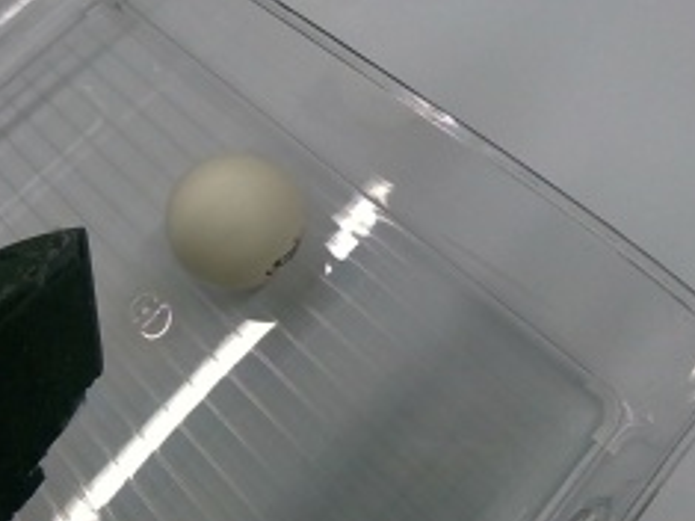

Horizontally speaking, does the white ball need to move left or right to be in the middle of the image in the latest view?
right
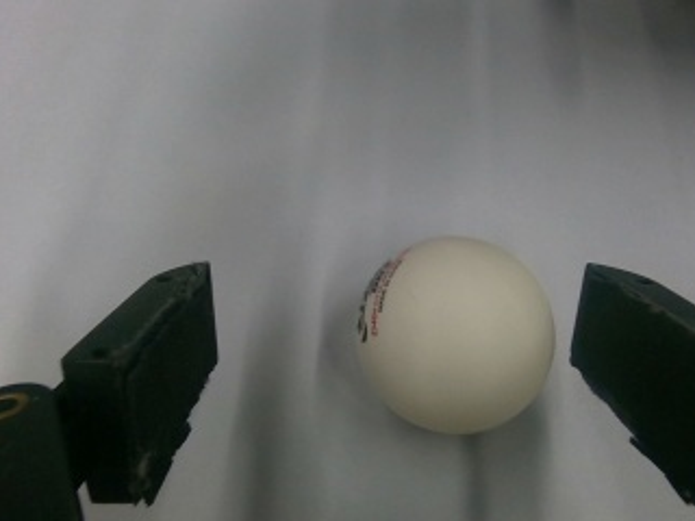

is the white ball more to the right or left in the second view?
right
